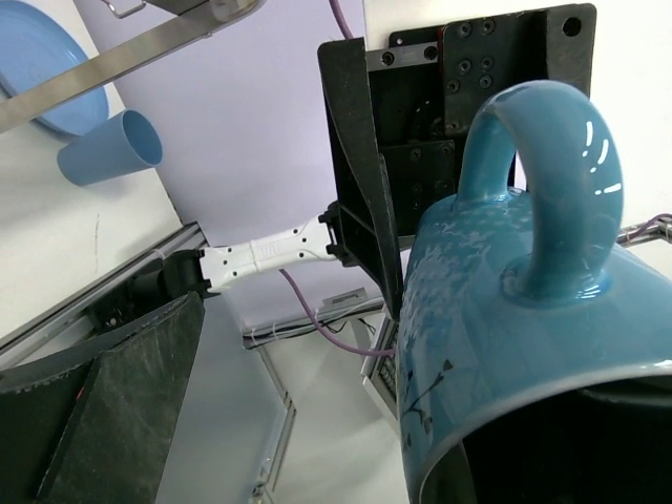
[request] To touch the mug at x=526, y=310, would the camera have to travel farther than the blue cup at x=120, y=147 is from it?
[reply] no
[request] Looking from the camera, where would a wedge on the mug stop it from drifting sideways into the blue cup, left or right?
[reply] left
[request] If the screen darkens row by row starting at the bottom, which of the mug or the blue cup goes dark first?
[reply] the mug
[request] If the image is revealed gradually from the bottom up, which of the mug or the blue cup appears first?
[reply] the mug
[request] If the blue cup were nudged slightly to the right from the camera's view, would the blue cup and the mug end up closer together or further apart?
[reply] closer together
